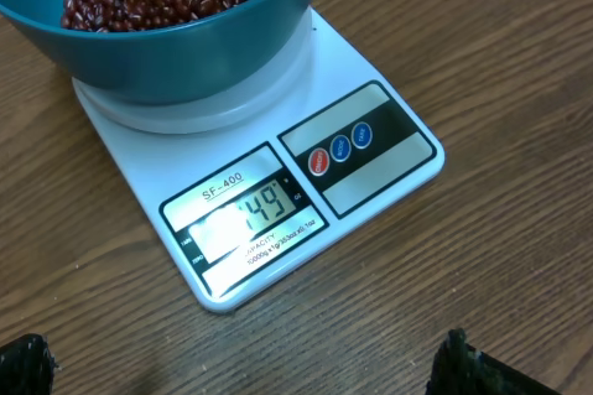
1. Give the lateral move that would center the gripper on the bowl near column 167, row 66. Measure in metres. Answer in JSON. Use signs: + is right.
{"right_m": -0.032}
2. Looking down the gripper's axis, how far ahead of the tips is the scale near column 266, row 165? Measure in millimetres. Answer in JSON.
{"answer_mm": 131}
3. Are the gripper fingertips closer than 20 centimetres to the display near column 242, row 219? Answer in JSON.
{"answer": true}
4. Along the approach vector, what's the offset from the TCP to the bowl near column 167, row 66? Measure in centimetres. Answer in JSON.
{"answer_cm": 9.9}
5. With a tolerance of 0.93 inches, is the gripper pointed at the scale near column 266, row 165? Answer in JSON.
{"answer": true}
